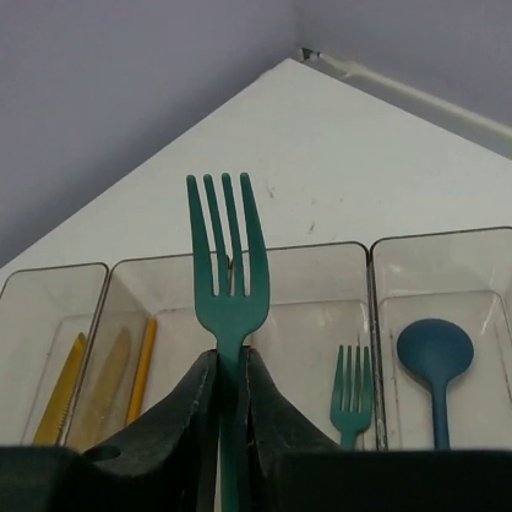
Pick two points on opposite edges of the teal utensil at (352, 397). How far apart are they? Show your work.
Physical span ≈ 2.3 cm
Edges: (332, 395), (373, 399)
Span in the image = √((373 - 332)² + (399 - 395)²) = 41 px
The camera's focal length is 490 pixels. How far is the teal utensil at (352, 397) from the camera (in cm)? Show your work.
Distance = focal length × physical span / span in the image = 490 × 2.3 / 41 = 27.5 cm
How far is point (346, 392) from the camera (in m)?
0.279
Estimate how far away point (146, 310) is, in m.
0.339
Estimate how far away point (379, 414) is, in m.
0.266
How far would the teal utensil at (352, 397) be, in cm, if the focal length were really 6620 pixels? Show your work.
Distance = focal length × physical span / span in the image = 6620 × 2.3 / 41 = 371.4 cm
